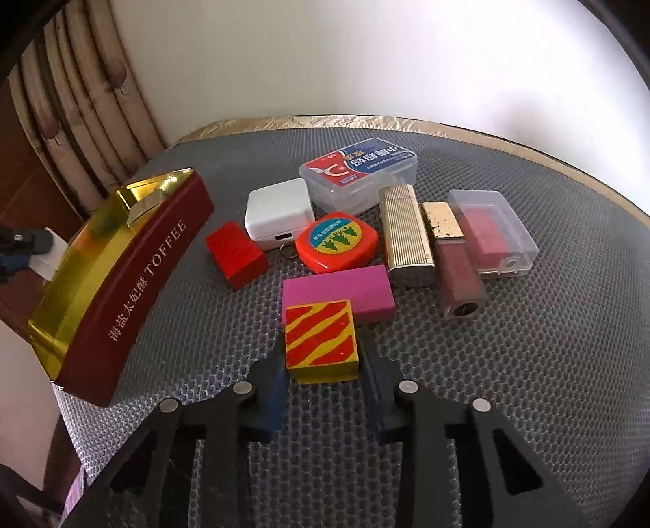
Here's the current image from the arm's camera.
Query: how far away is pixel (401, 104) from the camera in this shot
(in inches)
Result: 13.4 in
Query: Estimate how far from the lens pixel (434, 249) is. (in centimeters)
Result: 15.6 cm
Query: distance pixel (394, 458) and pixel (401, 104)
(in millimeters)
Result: 487 mm
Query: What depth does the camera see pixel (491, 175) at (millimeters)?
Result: 222 mm
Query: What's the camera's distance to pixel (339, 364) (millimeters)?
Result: 97 mm
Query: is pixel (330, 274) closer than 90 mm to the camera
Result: no
